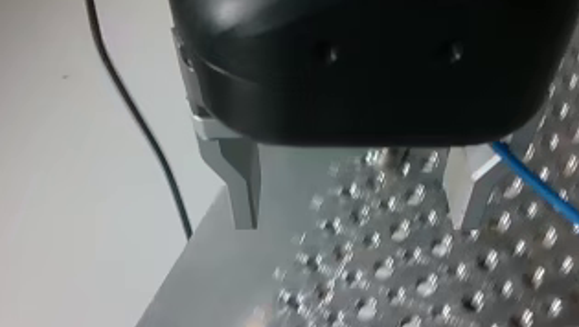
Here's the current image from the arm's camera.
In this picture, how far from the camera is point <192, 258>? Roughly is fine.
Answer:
The camera sees point <192, 258> at a depth of 10 in.
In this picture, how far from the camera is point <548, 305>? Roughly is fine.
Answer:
The camera sees point <548, 305> at a depth of 9 in.
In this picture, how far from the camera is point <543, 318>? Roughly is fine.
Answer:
The camera sees point <543, 318> at a depth of 9 in.
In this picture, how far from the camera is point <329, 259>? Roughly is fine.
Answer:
The camera sees point <329, 259> at a depth of 10 in.
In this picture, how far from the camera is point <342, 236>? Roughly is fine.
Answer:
The camera sees point <342, 236> at a depth of 10 in.
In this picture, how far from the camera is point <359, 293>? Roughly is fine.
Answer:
The camera sees point <359, 293> at a depth of 10 in.
